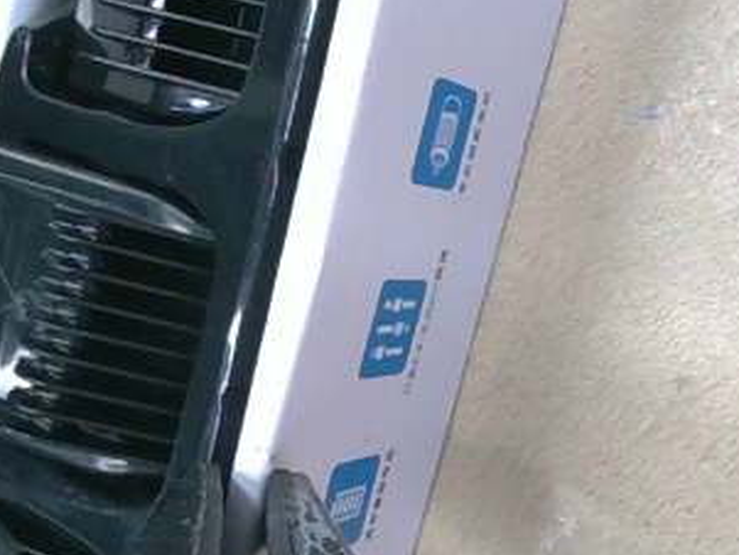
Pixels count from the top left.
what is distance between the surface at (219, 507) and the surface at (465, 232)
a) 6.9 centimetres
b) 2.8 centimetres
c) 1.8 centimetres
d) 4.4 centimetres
a

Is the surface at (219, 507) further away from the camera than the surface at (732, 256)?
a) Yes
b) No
b

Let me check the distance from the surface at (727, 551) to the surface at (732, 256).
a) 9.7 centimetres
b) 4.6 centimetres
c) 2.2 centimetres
b

